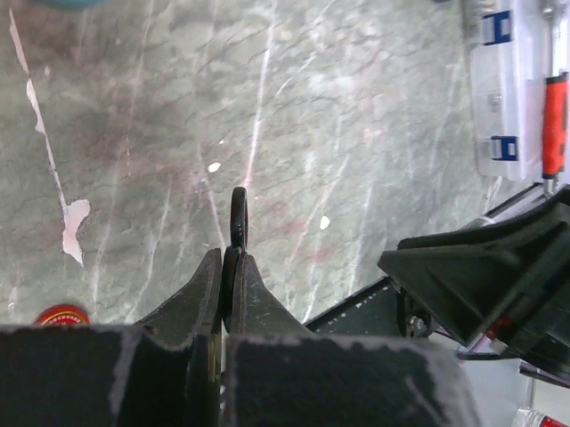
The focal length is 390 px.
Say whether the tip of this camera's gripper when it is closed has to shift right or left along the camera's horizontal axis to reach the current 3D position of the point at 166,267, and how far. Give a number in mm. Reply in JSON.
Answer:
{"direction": "left", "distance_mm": 48}

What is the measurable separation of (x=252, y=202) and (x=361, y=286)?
0.477ft

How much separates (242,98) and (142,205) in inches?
3.48

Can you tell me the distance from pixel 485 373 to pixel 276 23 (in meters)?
0.55

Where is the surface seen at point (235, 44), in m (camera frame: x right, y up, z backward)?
(-0.029, 0.099, -0.222)

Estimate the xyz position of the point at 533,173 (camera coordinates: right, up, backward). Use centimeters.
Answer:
(26.9, 4.4, -44.1)

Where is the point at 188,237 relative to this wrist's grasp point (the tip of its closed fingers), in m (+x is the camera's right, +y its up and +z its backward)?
(-0.037, 0.005, -0.071)

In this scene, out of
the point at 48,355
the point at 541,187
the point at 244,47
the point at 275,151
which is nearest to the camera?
the point at 48,355

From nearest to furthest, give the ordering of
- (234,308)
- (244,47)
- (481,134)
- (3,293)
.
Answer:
(234,308) → (3,293) → (244,47) → (481,134)

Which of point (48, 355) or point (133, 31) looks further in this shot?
point (133, 31)

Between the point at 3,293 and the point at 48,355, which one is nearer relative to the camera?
the point at 48,355

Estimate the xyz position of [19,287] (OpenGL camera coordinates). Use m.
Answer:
(-0.122, -0.034, -0.164)

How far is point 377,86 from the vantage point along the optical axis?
1.031 ft

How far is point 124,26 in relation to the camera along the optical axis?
0.18m

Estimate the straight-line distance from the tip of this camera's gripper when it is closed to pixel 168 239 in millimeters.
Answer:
78

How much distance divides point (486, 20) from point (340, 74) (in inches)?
7.11

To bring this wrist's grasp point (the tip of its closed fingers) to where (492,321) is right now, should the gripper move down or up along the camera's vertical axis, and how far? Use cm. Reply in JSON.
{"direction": "down", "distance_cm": 4.6}

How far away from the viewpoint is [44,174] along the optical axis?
165 mm

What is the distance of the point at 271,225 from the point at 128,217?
0.10 metres

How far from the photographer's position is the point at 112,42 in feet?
0.58

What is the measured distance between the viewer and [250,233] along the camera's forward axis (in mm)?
250

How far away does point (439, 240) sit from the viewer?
0.30 meters

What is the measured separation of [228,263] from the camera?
125mm

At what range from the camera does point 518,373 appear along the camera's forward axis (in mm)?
664

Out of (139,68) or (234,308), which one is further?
(139,68)

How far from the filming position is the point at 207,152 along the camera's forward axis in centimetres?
22.0

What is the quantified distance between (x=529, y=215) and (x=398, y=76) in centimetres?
15.0
